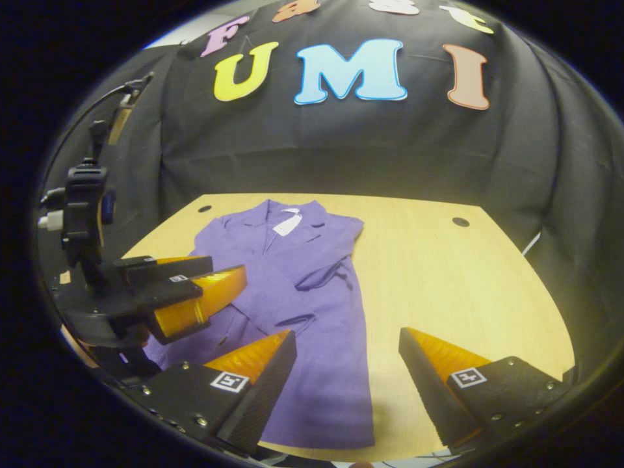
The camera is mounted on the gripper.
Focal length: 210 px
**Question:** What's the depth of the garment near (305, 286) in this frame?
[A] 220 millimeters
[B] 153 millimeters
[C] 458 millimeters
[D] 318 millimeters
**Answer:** [D]

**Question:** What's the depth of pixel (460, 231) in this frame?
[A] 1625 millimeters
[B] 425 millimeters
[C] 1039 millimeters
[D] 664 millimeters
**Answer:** [B]

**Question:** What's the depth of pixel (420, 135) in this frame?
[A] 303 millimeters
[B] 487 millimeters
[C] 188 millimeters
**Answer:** [B]

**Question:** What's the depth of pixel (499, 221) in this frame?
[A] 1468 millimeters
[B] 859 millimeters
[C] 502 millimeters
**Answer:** [C]

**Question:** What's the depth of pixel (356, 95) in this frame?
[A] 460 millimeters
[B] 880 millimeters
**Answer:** [A]

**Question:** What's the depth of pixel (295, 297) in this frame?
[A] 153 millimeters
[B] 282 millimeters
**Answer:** [B]

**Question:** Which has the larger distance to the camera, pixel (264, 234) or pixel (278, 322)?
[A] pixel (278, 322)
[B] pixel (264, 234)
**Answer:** [B]

